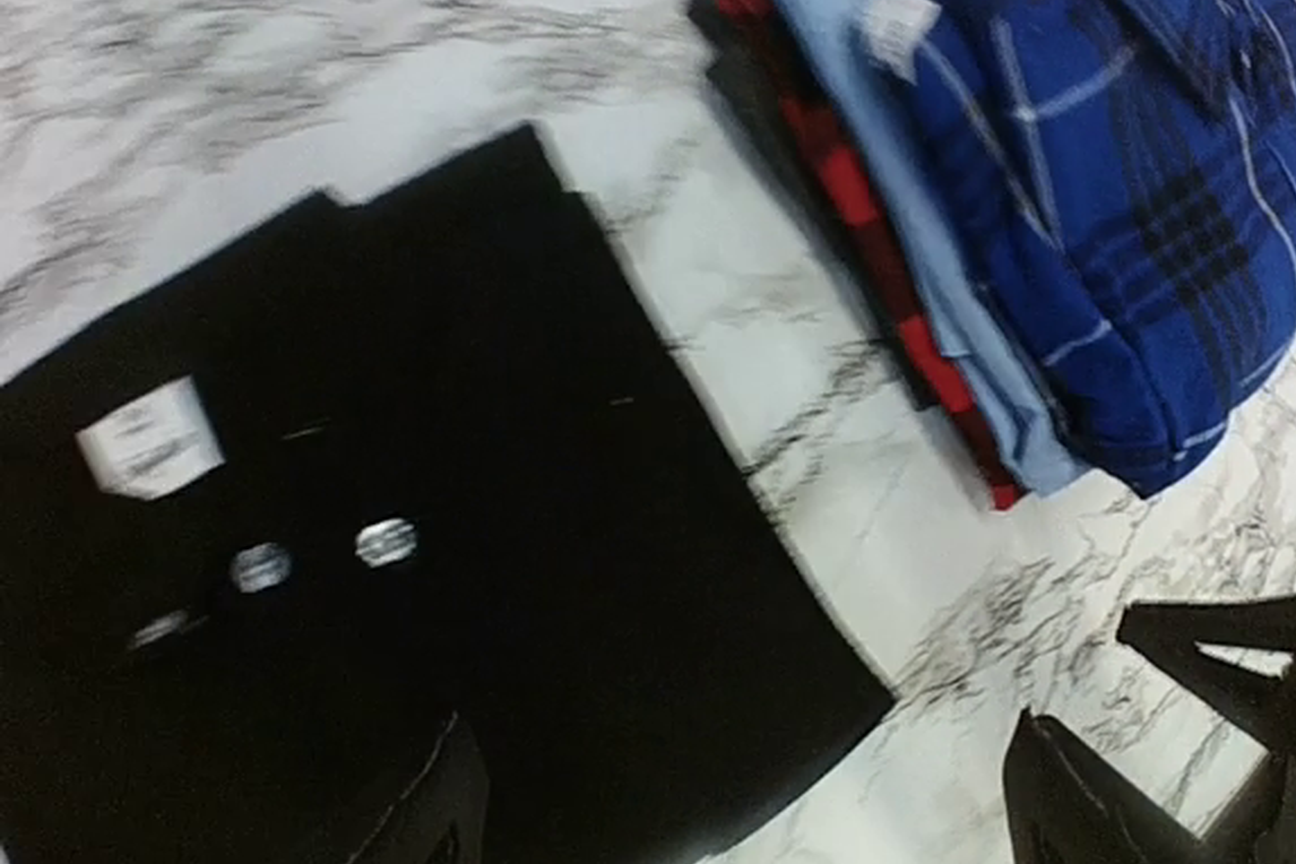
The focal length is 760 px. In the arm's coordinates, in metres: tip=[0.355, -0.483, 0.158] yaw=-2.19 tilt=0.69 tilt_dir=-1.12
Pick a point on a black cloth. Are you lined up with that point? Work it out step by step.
Black cloth: pixel (435, 356)
Spot straight below the gripper: (584, 627)
Gap right in the image ≈ -0.043 m
Gap up in the image ≈ 0.076 m
Image right, in the arm's axes = (cos(yaw), sin(yaw)) = (cos(-2.19), sin(-2.19)) = (-0.580, -0.814)
Image up, in the arm's axes = (-sin(yaw), cos(yaw)) = (0.814, -0.580)
Move = gap right · image right + gap up · image up = -0.043 · (-0.580, -0.814) + 0.076 · (0.814, -0.580) = (0.087, -0.009) m
Target = tip + move = (0.355, -0.483) + (0.087, -0.009) = (0.442, -0.492) m
Length of the move = √(0.087² + (-0.009)²) = 0.087 m
Lined up (within 0.02 m)? 0.087 ≥ 0.02, so no
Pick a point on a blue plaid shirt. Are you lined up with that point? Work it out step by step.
Blue plaid shirt: pixel (1109, 64)
Spot straight below the gripper: (584, 627)
Gap right in the image ≈ 0.134 m
Gap up in the image ≈ 0.160 m
Image right, in the arm's axes = (cos(yaw), sin(yaw)) = (cos(-2.19), sin(-2.19)) = (-0.580, -0.814)
Image up, in the arm's axes = (-sin(yaw), cos(yaw)) = (0.814, -0.580)
Move = gap right · image right + gap up · image up = 0.134 · (-0.580, -0.814) + 0.160 · (0.814, -0.580) = (0.053, -0.202) m
Target = tip + move = (0.355, -0.483) + (0.053, -0.202) = (0.408, -0.685) m
Length of the move = √(0.053² + (-0.202)²) = 0.209 m
Lined up (within 0.02 m)? 0.209 ≥ 0.02, so no
